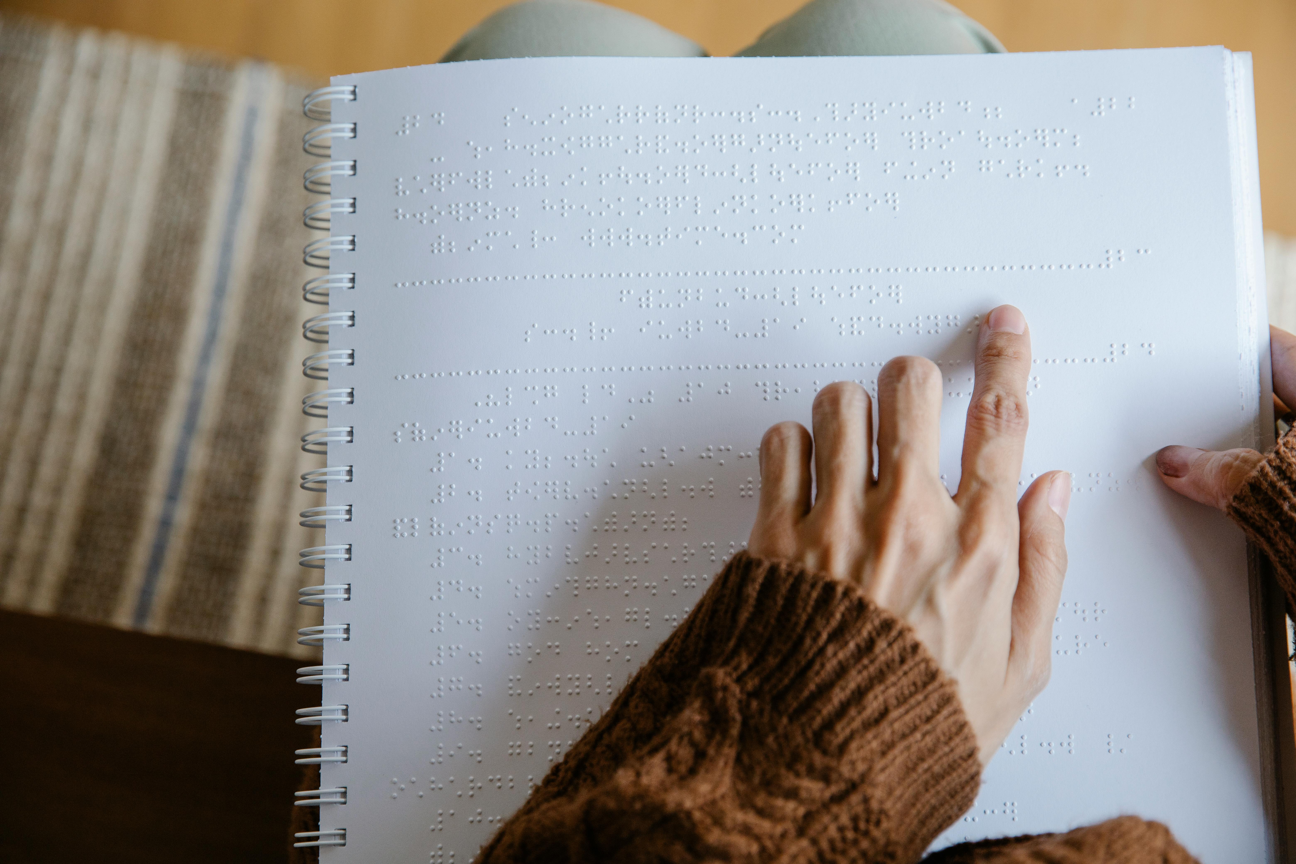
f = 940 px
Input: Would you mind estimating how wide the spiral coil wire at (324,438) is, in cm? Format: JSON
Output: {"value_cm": 1.5}
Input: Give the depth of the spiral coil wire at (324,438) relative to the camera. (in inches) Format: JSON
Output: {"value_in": 12.2}
